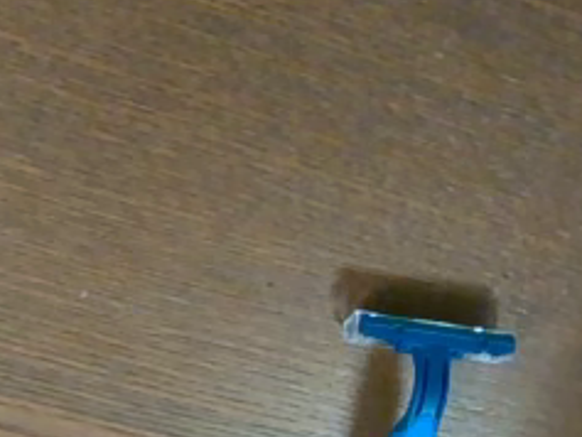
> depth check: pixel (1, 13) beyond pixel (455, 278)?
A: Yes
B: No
B
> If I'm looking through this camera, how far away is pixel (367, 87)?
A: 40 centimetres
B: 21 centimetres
B
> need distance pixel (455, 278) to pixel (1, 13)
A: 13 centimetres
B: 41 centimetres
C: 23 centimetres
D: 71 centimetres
A
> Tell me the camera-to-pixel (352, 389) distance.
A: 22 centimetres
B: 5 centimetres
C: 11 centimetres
A
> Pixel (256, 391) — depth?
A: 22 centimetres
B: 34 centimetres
A
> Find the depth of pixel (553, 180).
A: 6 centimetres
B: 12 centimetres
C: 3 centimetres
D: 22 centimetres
D
